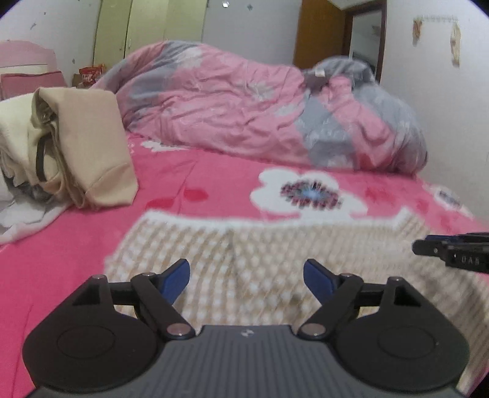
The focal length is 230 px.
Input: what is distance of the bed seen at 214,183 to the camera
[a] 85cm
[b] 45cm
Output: b
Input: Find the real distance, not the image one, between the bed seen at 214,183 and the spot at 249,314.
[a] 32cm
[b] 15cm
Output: a
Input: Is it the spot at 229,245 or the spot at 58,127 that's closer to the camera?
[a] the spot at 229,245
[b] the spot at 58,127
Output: a
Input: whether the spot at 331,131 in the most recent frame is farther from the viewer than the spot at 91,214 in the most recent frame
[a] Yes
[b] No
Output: a
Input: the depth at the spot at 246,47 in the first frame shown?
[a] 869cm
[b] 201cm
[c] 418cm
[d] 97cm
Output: b
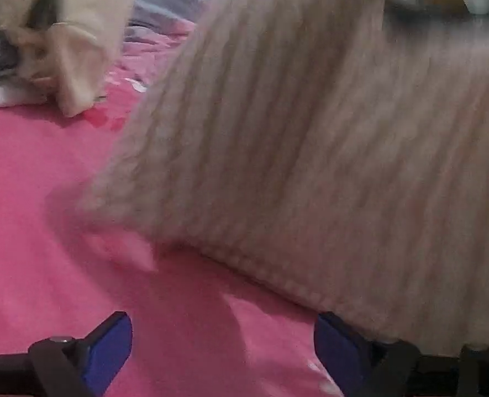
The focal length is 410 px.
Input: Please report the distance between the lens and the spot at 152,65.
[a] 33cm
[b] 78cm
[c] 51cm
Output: b
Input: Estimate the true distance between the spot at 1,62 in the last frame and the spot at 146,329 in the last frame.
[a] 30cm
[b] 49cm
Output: a
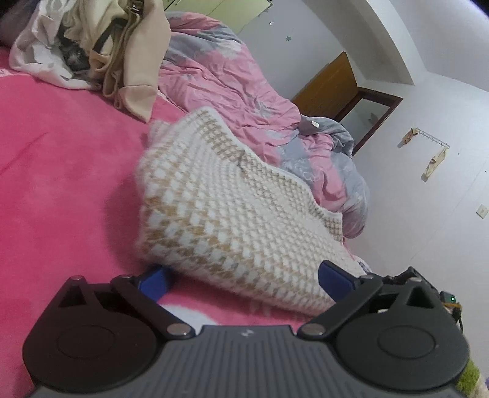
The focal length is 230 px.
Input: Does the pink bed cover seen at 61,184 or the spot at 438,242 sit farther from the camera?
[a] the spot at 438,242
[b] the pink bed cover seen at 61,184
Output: a
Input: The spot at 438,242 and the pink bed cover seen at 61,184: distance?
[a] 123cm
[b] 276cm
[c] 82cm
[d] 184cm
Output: d
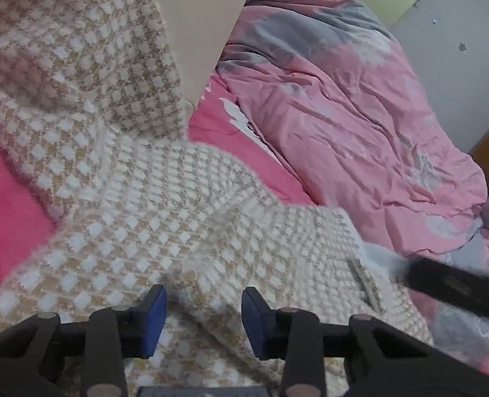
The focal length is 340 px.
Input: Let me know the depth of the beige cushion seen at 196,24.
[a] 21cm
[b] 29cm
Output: b
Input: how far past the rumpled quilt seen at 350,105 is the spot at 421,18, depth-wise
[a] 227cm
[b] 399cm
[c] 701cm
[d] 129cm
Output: d
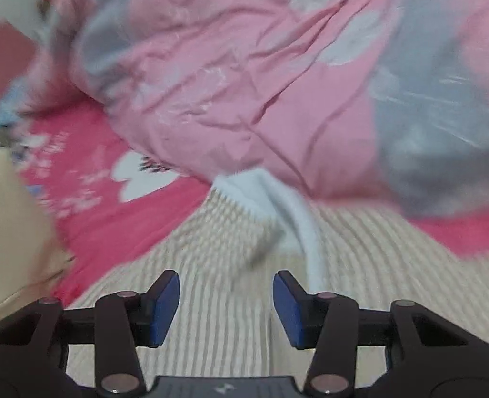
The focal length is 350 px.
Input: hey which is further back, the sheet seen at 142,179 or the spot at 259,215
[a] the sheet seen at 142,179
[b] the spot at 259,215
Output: a
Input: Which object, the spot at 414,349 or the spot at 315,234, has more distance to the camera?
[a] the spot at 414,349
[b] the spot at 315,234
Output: b
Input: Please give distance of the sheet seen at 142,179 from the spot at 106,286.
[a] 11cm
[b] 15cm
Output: b
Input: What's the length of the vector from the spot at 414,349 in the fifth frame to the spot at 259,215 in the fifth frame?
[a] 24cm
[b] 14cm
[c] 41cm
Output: a
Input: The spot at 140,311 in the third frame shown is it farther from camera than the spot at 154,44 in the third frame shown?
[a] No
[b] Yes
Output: a
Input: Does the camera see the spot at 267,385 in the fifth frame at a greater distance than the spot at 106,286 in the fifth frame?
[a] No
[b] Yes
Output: a
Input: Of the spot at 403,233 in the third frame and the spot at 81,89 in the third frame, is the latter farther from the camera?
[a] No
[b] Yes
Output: a
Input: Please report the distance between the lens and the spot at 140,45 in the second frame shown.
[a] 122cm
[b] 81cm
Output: b
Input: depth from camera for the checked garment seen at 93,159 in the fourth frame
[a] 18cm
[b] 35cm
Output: a
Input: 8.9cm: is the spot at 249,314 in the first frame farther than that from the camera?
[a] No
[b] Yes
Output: b
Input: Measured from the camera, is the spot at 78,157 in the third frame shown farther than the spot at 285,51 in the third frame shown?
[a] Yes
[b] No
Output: b
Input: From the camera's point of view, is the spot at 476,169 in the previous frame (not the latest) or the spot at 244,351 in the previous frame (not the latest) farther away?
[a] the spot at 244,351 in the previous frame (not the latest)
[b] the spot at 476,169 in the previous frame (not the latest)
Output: b
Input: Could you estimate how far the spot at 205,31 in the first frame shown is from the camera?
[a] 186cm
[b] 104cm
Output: a
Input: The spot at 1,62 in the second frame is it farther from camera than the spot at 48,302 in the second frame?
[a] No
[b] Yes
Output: b
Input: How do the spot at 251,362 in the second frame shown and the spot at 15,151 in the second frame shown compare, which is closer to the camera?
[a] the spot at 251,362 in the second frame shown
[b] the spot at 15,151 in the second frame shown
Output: a
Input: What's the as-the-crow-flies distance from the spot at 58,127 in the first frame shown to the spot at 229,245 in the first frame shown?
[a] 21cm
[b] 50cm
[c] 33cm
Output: c
